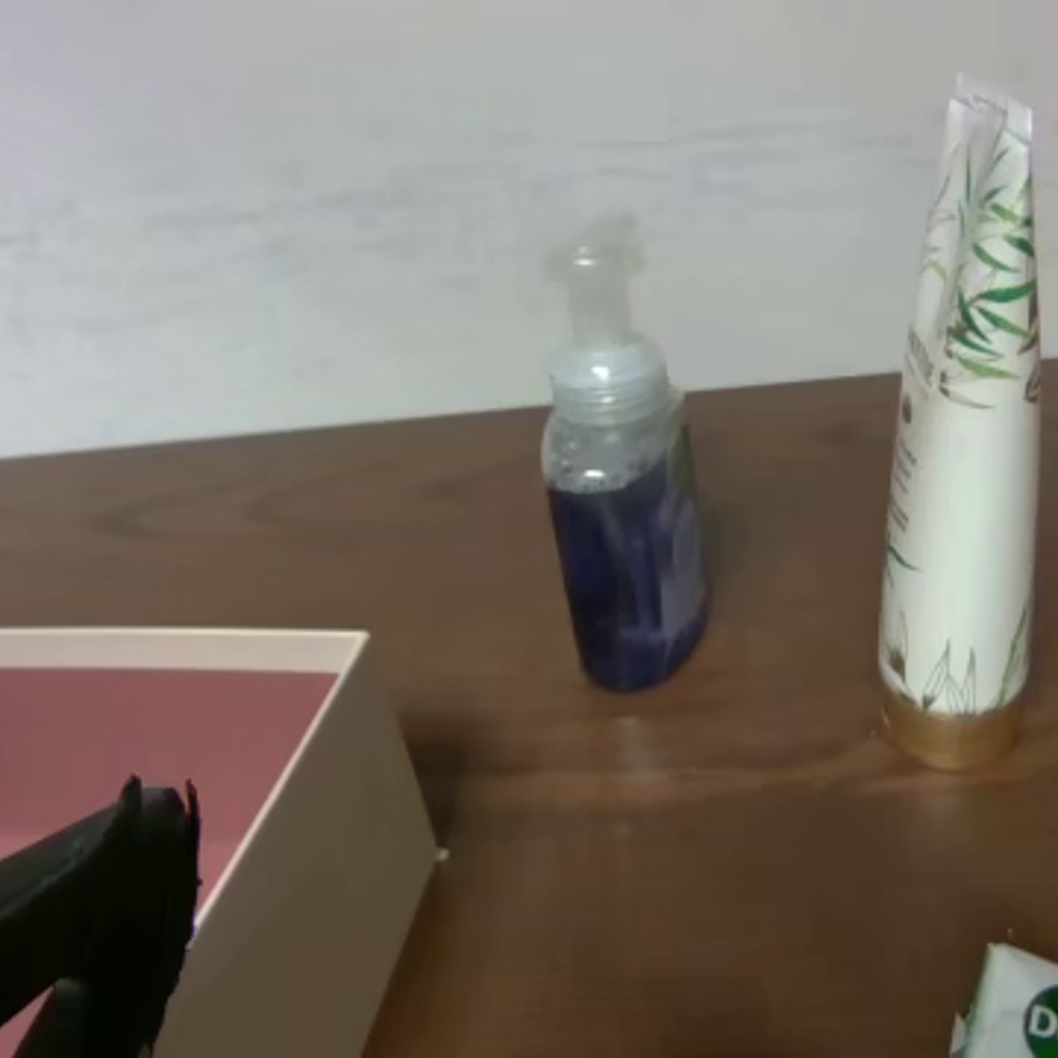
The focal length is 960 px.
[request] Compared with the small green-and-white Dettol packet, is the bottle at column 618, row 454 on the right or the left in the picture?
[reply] Left.
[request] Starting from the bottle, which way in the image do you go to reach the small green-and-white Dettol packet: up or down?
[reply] Down.
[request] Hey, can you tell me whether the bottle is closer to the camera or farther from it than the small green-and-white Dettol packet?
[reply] Farther.
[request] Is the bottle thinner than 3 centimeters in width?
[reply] No.
